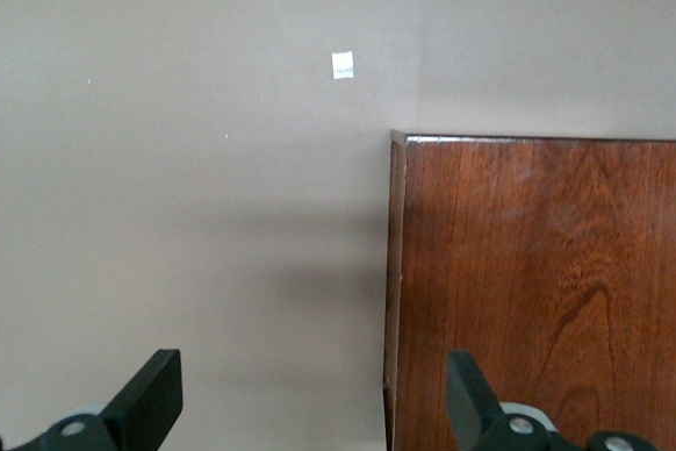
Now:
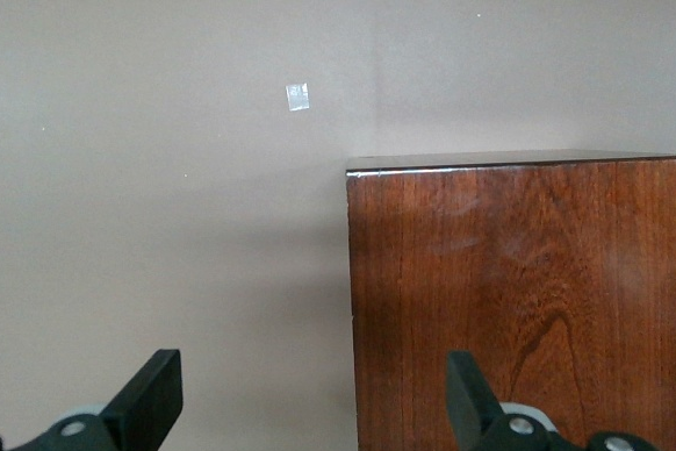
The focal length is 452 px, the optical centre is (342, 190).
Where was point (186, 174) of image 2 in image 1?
[227, 135]
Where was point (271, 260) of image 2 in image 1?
[305, 225]
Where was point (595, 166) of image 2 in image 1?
[649, 146]
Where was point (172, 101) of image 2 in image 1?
[218, 62]
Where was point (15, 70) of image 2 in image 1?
[64, 21]
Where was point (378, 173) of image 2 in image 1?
[437, 139]
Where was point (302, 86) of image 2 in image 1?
[348, 55]
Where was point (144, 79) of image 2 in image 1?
[192, 38]
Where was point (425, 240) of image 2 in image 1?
[478, 206]
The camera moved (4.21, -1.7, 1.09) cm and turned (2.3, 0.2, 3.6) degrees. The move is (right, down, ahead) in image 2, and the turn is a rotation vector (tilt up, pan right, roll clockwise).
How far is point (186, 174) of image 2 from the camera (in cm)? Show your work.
In image 1: (227, 135)
Lens distortion: small
Without the rotation = (227, 135) rotated by (-2.3, -0.2, -3.6) degrees = (223, 161)
Parallax in x = 223 - 186 = 37 px
Pixels from centre = 223 - 342 = -119 px
Depth = (focal length * move right - pixels from centre * move ahead) / parallax = (452 * 4.21 - (-119) * 1.09) / 37 = (1902.92 - (-129.71)) / 37 = 2032.63 / 37 = 54.9 cm
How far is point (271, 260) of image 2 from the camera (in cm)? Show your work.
In image 1: (305, 225)
Lens distortion: small
Without the rotation = (305, 225) rotated by (-2.3, -0.2, -3.6) degrees = (306, 246)
Parallax in x = 306 - 271 = 35 px
Pixels from centre = 306 - 342 = -36 px
Depth = (focal length * move right - pixels from centre * move ahead) / parallax = (452 * 4.21 - (-36) * 1.09) / 35 = (1902.92 - (-39.24)) / 35 = 1942.16 / 35 = 55.5 cm
